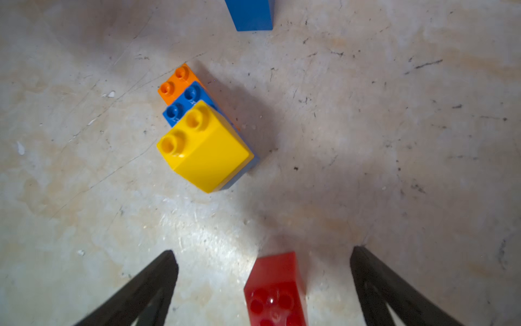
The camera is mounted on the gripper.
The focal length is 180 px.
I need the image direction: is the blue brick at (252, 12) up or down from the separate orange brick at (183, 77) in this shot?
Answer:
up
Hey, the gripper's getting a bit close to the separate orange brick at (183, 77) — which way should it scoot sideways to line up?
Answer:
left
Picture the gripper moving 60 mm forward the way it points: would its fingertips end up past the blue brick at (252, 12)? (yes/no)
Answer:
no
